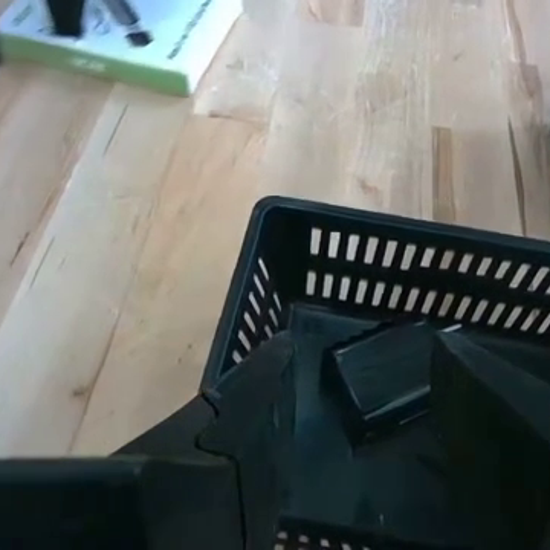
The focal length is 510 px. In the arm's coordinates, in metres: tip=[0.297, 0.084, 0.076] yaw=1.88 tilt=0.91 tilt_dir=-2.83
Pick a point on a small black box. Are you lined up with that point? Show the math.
Small black box: at (384, 379)
Where the gripper would land if it went straight down: (355, 449)
Error right in the picture ≈ 0.009 m
Error up in the picture ≈ 0.017 m
Picture right, in the arm's axes = (cos(yaw), sin(yaw)) = (cos(1.88), sin(1.88)) = (-0.304, 0.953)
Picture up, in the arm's axes = (-sin(yaw), cos(yaw)) = (-0.953, -0.304)
Move = error right × picture right + error up × picture up = 0.009 × (-0.304, 0.953) + 0.017 × (-0.953, -0.304) = (-0.019, 0.003) m
New position = tip + move = (0.297, 0.084) + (-0.019, 0.003) = (0.278, 0.087) m
Length of the move = √((-0.019)² + 0.003²) = 0.019 m
Lined up (within 0.02 m)? 0.019 < 0.02, so yes
